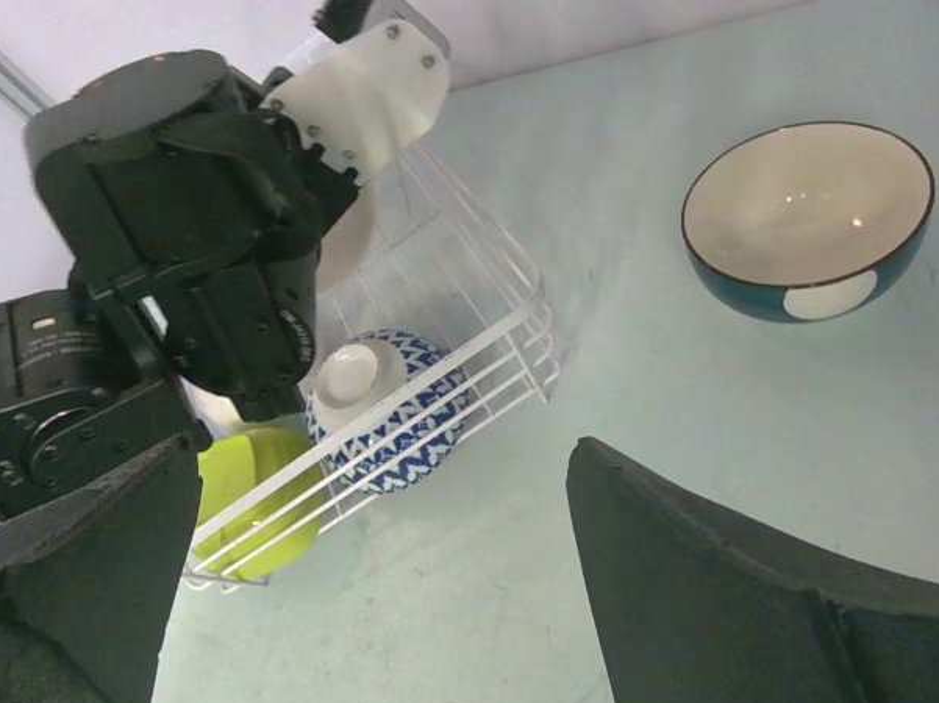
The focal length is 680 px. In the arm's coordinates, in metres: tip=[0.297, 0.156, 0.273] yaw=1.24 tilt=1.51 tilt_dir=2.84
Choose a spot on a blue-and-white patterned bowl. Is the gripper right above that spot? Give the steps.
Blue-and-white patterned bowl: pixel (808, 206)
Spot straight below the gripper: (641, 670)
Gap right in the image: about 0.151 m
Gap up in the image: about 0.227 m
Image right, in the arm's axes = (cos(yaw), sin(yaw)) = (cos(1.24), sin(1.24)) = (0.325, 0.946)
Image up, in the arm's axes = (-sin(yaw), cos(yaw)) = (-0.946, 0.325)
Move = gap right * image right + gap up * image up = 0.151 * (0.325, 0.946) + 0.227 * (-0.946, 0.325) = (-0.166, 0.217) m
Goal = tip + move = (0.297, 0.156) + (-0.166, 0.217) = (0.131, 0.373) m
Distance to move = sqrt((-0.166)^2 + 0.217^2) = 0.273 m
Lined up (within 0.02 m)? 0.273 >= 0.02, so no
